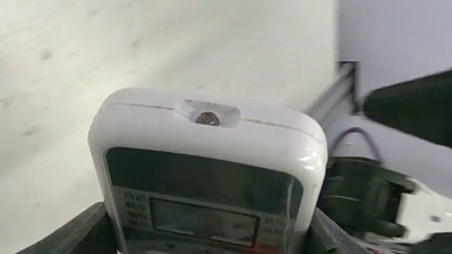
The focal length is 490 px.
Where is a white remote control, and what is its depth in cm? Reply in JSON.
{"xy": [210, 163], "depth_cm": 10.6}
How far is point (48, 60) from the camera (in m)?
0.28
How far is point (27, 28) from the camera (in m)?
0.27
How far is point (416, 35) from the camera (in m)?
0.71
